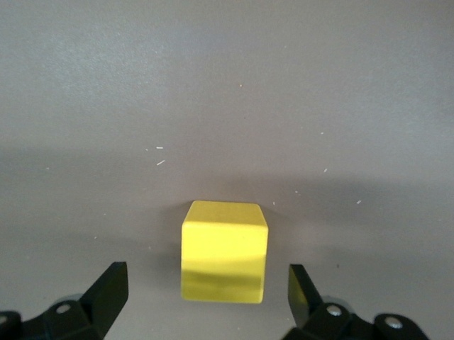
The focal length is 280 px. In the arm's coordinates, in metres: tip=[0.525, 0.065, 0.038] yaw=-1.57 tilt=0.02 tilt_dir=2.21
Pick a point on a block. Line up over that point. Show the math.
Block: pixel (225, 251)
Going straight down, the gripper lands at: (210, 270)
Error right in the picture ~ 0.009 m
Error up in the picture ~ 0.014 m
Picture right, in the arm's axes = (cos(yaw), sin(yaw)) = (cos(-1.57), sin(-1.57)) = (0.001, -1.000)
Picture up, in the arm's axes = (-sin(yaw), cos(yaw)) = (1.000, 0.001)
Move = error right * picture right + error up * picture up = 0.009 * (0.001, -1.000) + 0.014 * (1.000, 0.001) = (0.014, -0.009) m
Target = tip + move = (0.525, 0.065) + (0.014, -0.009) = (0.539, 0.056) m
Length of the move = sqrt(0.014**2 + (-0.009)**2) = 0.017 m
Lined up to begin with (within 0.02 m)? 0.017 < 0.02, so yes
